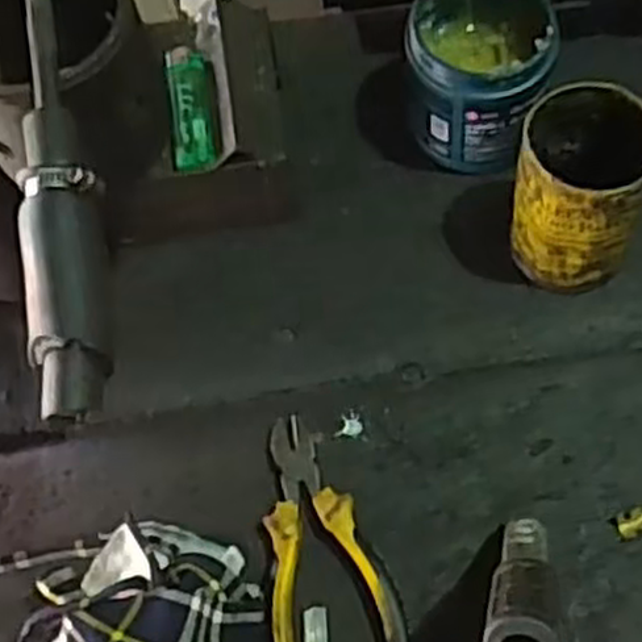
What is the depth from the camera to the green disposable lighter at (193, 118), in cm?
56.1
